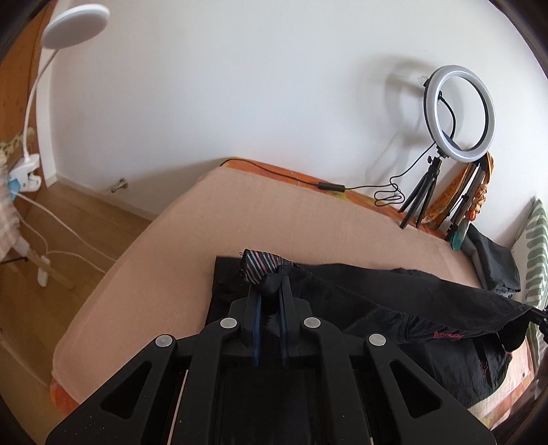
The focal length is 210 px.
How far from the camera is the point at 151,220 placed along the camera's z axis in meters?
0.724

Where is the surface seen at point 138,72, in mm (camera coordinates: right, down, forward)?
(-389, -456, 399)

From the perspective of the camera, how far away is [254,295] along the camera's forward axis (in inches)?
3.98

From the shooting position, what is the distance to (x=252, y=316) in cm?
8.4

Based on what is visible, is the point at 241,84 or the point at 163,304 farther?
the point at 241,84

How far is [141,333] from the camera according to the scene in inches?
5.90

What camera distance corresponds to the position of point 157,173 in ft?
1.966

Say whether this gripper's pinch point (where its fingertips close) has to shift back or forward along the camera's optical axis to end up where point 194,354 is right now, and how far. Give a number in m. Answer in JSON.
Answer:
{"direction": "back", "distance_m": 0.071}

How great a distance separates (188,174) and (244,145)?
0.198 meters

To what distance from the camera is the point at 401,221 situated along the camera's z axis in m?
0.454

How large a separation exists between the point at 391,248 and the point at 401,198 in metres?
0.234

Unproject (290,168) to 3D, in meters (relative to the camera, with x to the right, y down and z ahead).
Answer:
(0.051, -0.153, 0.528)

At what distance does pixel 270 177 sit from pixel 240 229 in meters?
0.205

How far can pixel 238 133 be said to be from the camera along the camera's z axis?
49.4cm

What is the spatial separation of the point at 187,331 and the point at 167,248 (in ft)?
0.366

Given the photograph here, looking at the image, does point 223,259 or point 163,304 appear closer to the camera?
point 163,304

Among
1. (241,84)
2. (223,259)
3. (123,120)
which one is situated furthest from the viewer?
(123,120)

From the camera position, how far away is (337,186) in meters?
0.472

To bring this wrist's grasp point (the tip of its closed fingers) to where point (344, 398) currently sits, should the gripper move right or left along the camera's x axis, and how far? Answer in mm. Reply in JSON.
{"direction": "right", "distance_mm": 21}

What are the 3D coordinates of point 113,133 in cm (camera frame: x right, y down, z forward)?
(-54.6, -32.7, 52.7)

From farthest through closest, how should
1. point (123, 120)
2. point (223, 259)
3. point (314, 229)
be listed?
point (123, 120) > point (314, 229) > point (223, 259)

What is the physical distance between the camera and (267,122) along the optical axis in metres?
0.466

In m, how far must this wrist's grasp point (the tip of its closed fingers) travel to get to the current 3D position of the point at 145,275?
0.154

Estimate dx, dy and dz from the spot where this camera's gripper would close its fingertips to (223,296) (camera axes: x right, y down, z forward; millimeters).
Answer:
(-46, 34, 68)

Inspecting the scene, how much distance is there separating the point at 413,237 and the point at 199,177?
0.600 metres

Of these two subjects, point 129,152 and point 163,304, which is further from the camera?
point 129,152

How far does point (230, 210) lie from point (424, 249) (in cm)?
43.1
